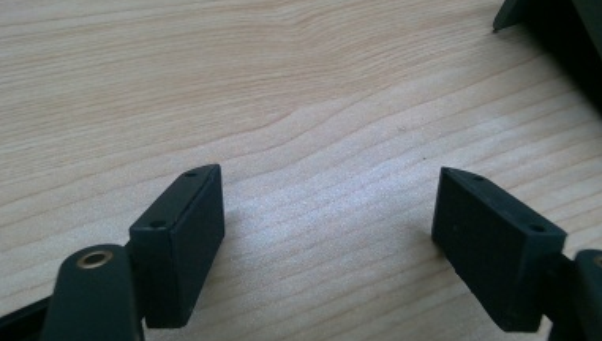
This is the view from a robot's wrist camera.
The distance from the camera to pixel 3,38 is 0.15 metres.
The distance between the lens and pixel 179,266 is 0.07 metres.
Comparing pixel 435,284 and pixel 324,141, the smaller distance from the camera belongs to pixel 435,284.
